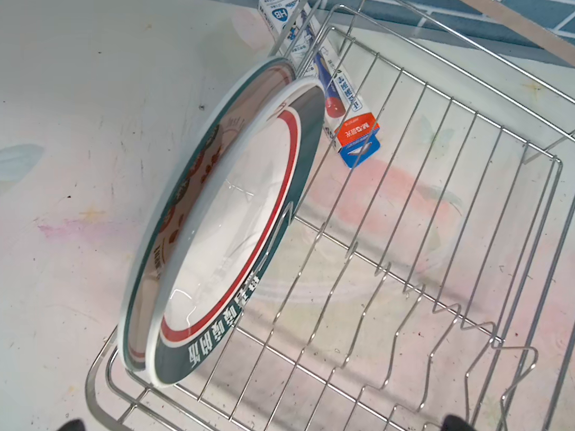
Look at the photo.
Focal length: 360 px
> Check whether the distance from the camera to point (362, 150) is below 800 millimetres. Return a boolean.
true
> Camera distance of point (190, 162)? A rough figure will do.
140 millimetres
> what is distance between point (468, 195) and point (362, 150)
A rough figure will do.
124 millimetres
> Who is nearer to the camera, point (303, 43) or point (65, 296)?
point (65, 296)
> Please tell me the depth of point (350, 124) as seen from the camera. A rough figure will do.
378 millimetres
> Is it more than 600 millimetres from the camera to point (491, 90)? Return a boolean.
false
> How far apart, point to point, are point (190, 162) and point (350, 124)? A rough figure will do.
268 millimetres
